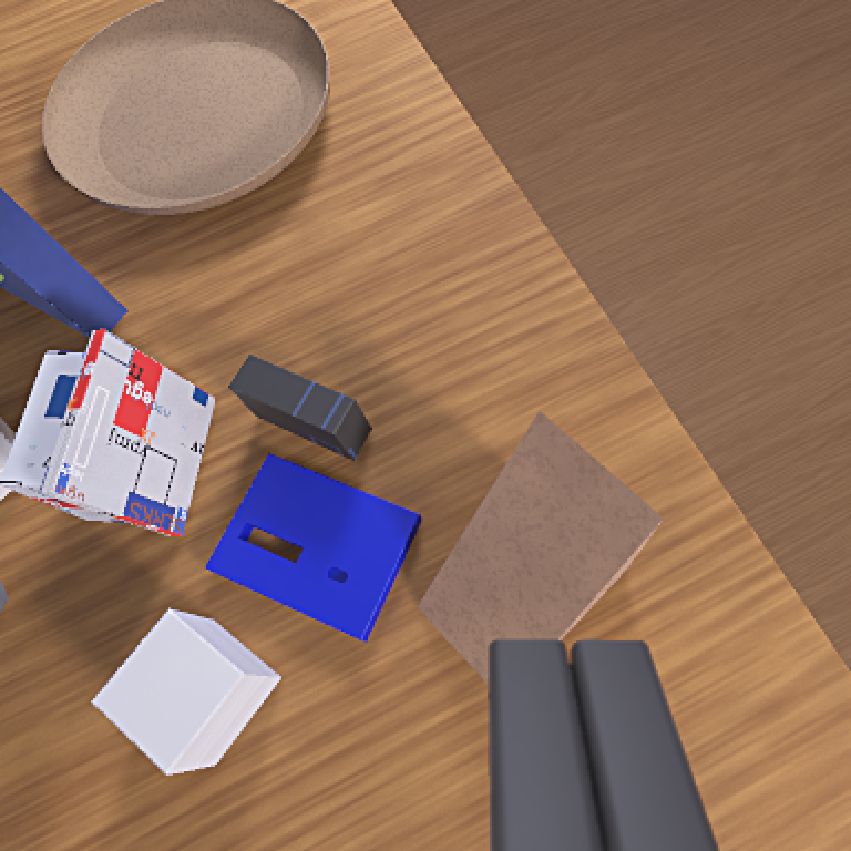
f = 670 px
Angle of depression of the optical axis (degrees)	66°
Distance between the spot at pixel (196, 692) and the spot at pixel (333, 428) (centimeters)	12.5 centimeters
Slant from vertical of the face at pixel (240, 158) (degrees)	90°
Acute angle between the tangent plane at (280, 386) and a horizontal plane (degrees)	0°
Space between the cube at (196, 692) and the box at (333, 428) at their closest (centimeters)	10.0 centimeters
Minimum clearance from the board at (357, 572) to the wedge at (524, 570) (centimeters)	1.6 centimeters
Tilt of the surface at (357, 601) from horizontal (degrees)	0°
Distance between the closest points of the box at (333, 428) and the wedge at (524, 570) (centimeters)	7.9 centimeters
